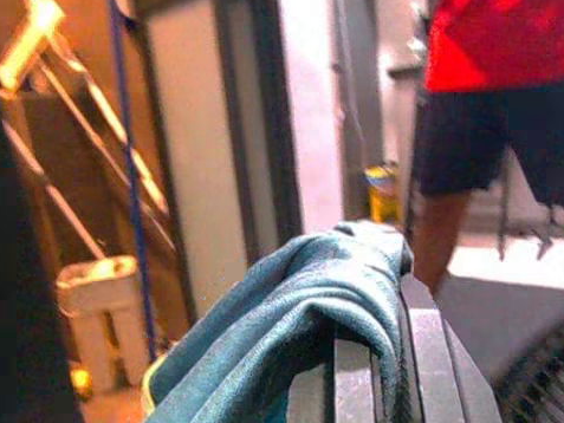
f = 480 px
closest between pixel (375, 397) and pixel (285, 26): pixel (375, 397)
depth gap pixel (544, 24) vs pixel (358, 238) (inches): 29
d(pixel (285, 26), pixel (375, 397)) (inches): 44
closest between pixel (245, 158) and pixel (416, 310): pixel (416, 310)
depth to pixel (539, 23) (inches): 34
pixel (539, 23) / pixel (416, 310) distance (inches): 38
